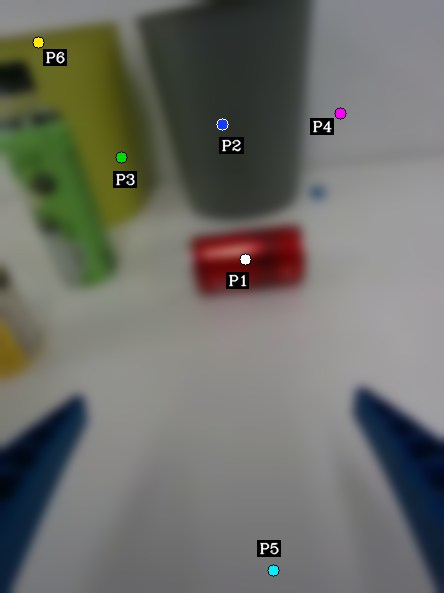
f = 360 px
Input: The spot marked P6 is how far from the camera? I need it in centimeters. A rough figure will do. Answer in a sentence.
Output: It's 35 centimeters away.
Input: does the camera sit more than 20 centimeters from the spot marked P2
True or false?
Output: true
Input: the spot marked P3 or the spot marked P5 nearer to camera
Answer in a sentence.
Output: It looks like the spot marked P5 is nearer.
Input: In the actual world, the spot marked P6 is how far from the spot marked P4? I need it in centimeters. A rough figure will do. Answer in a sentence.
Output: The distance is about 41 centimeters.
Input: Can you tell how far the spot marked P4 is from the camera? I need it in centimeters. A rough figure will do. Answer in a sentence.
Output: That's 54 centimeters.
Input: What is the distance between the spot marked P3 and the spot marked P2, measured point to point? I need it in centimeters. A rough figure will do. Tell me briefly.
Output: Looks like 15 centimeters.
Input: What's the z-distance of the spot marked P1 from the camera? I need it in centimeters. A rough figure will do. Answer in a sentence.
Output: That's 32 centimeters.
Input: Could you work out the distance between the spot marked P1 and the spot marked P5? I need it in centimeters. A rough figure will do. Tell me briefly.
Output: Straight line: 22 centimeters.
